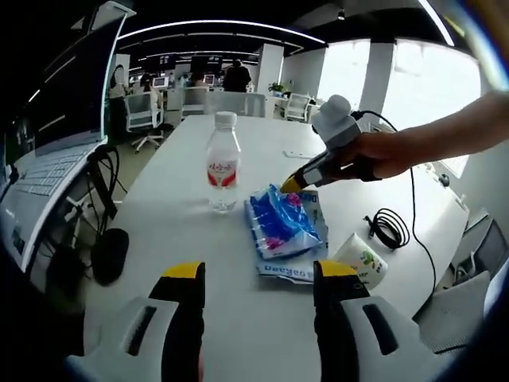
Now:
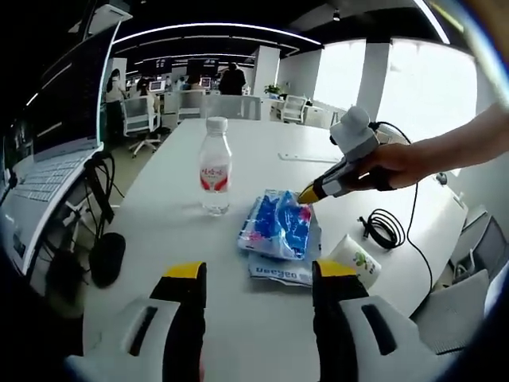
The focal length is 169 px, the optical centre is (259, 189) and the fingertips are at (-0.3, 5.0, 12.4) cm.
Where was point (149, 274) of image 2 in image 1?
[153, 272]
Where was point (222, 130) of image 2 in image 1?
[231, 124]
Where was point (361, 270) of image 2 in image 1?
[368, 268]
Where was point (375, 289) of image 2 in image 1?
[380, 288]
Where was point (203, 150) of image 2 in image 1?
[210, 145]
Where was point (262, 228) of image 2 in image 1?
[269, 226]
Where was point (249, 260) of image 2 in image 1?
[257, 258]
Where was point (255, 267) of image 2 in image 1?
[264, 265]
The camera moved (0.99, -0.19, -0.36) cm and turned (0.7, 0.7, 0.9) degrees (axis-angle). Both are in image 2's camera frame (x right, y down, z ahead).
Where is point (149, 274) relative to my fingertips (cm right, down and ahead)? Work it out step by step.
Same point in image 1: (153, 272)
Lens distortion: too large to triangulate
Depth by eye ~ 18.5 cm
Right of the camera ~ -16.3 cm
Down from the camera ~ 12.4 cm
From the fingertips = (right, down, depth) - fingertips = (-16.3, 12.4, 18.5) - (-0.3, 5.0, 12.4) = (-16.0, 7.4, 6.1) cm
Between the fingers? no
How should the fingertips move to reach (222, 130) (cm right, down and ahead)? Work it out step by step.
Same point in image 1: (231, 124)
Lens distortion: small
With the camera's turn undone = (231, 124) rotated by (-0.7, -0.7, -0.9) degrees = (228, 127)
Disparity in x = 228 - 222 = 6 px, too small to triangulate
Depth by eye ~ 22.9 cm
Right of the camera ~ -5.4 cm
Down from the camera ~ -8.6 cm
From the fingertips = (right, down, depth) - fingertips = (-5.4, -8.6, 22.9) - (-0.3, 5.0, 12.4) = (-5.1, -13.6, 10.5) cm
Between the fingers? no
